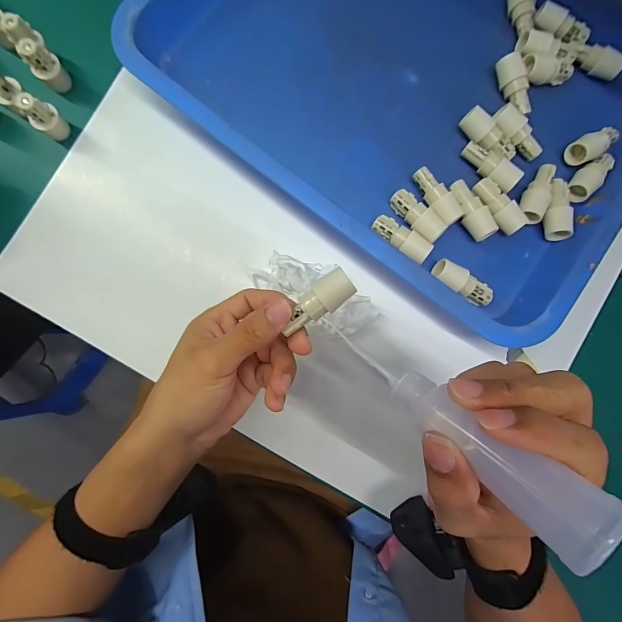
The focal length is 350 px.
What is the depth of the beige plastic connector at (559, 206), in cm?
31.1
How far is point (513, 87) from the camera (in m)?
0.314
